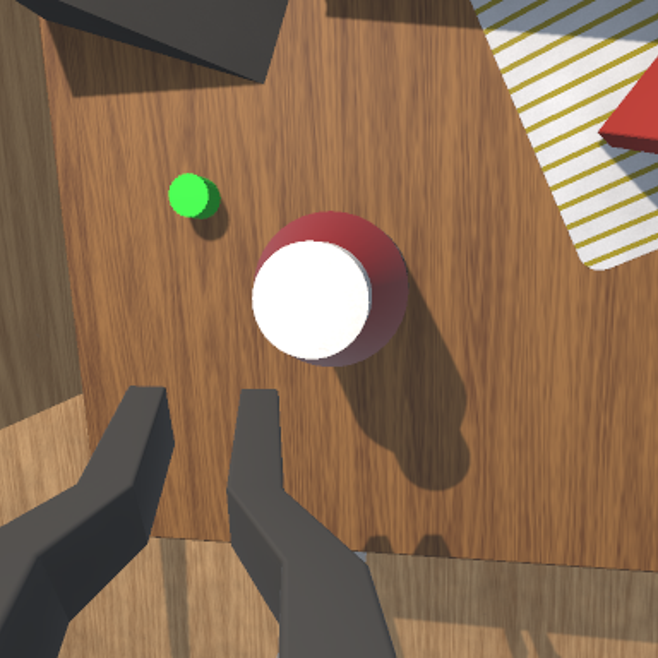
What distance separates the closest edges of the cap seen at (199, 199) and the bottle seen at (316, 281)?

Around 4.7 centimetres.

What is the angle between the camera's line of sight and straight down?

Around 12°.

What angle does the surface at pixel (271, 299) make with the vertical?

Around 90°.

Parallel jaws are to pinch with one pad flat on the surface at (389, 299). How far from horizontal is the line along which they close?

Around 28°.

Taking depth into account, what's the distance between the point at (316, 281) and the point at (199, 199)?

Around 12.1 centimetres.

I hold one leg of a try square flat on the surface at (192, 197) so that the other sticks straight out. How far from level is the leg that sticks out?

Around 90°.

